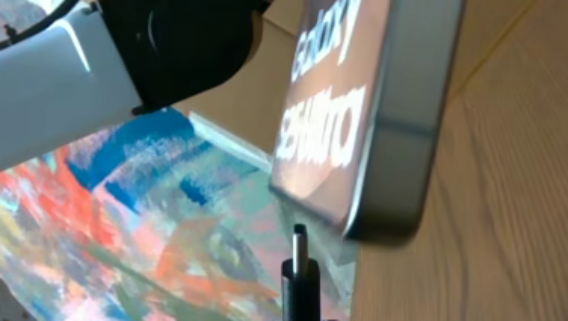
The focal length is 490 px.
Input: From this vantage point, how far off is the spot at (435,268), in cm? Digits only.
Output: 50.6
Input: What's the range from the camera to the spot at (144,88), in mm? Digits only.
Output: 236
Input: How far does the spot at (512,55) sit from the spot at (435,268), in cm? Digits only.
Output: 29.7
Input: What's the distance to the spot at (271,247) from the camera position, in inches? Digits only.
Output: 37.4
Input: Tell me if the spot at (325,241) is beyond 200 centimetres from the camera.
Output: no
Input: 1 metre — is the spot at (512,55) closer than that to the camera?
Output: yes
